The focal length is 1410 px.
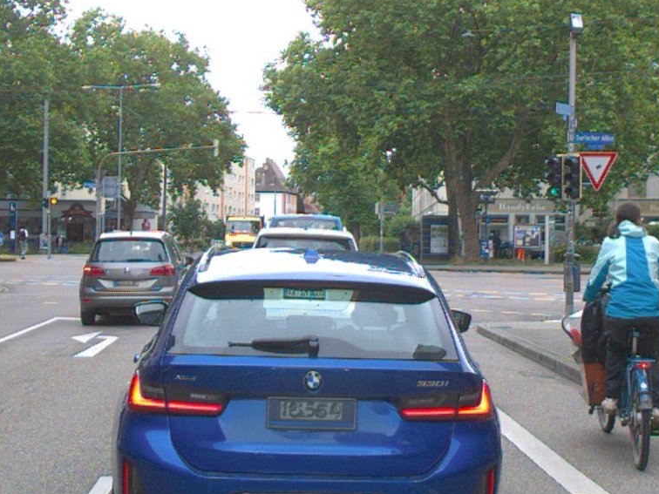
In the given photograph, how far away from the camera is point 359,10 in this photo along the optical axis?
73201 mm

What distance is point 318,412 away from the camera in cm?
584

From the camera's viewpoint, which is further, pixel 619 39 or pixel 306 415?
pixel 619 39

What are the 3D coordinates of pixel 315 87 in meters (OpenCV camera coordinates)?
(-0.75, -7.78, 72.01)

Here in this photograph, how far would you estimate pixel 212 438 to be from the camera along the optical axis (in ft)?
18.9

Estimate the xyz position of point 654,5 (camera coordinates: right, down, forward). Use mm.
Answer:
(16442, -11659, 71125)

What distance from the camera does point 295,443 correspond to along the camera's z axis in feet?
18.9

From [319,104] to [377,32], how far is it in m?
5.47

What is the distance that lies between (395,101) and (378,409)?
209ft

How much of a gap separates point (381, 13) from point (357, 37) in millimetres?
7006

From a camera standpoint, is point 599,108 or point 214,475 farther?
point 599,108

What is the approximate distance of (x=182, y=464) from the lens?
5.86m

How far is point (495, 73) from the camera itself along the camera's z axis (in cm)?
7171

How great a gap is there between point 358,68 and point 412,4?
13.1ft

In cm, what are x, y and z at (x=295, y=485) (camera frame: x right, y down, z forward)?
(-14, 92, 568)

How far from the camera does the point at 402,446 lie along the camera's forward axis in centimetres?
568

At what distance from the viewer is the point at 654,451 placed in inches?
372

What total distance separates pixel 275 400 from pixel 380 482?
531mm

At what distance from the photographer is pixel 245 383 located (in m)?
5.73

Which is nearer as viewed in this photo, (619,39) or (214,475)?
(214,475)

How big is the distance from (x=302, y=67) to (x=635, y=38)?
1708 cm
